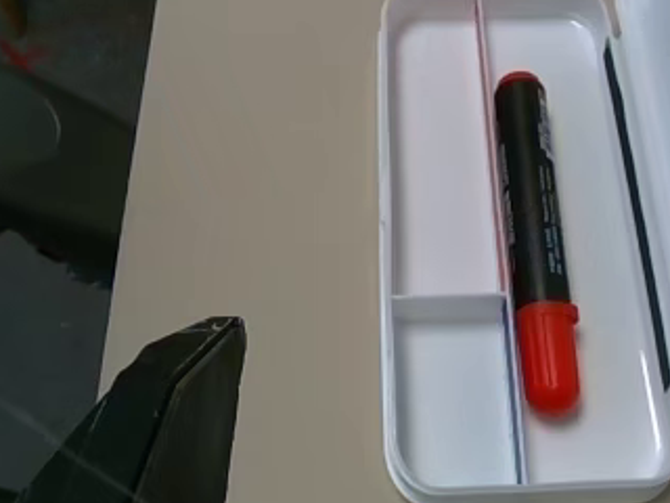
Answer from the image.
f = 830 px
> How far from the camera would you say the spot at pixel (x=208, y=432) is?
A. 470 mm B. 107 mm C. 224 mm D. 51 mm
B
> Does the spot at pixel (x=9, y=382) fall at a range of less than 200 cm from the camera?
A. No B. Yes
B
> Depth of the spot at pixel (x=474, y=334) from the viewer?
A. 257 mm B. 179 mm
A
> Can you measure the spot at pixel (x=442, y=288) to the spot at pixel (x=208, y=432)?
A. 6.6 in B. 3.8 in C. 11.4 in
A
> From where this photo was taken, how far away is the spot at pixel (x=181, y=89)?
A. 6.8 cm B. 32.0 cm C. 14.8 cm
B
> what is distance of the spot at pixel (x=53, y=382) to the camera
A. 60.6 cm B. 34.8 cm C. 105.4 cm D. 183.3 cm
C
